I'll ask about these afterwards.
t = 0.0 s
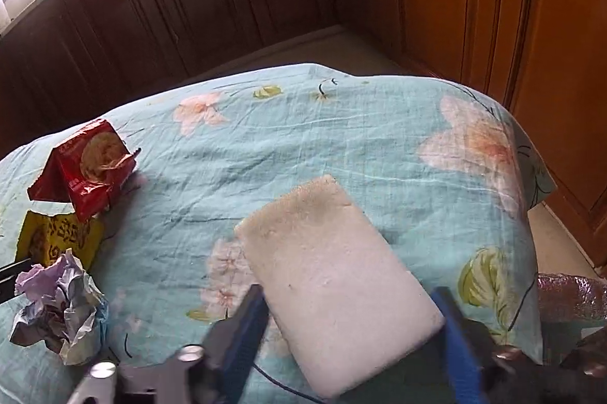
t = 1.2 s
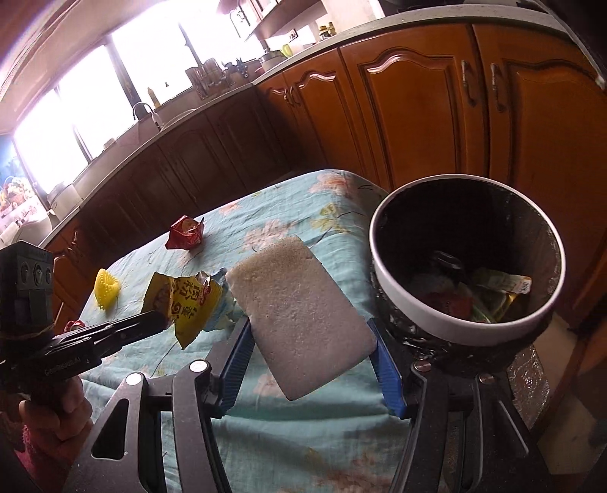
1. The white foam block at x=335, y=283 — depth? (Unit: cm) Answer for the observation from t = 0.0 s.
10.6 cm
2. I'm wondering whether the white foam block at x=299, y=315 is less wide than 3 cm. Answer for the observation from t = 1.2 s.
no
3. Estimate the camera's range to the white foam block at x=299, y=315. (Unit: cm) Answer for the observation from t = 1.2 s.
10.8 cm
